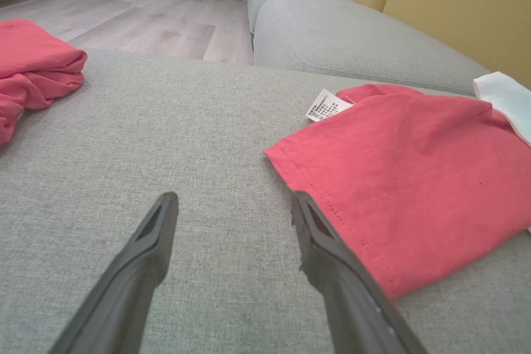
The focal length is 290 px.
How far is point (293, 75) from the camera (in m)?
0.371
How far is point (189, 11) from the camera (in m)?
2.434
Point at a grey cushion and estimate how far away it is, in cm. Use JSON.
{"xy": [325, 36], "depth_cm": 67.6}
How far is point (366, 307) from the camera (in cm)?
6.5
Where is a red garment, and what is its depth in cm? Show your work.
Pixel: (421, 175)
Edge pixels: (342, 91), (488, 251)
Size in pixels = √((488 - 342)² + (251 - 91)²) = 217 px
Physical size ≈ 14.5 cm
Depth = focal length × physical size / size in pixels = 290 × 14.5 / 217 = 19.4 cm
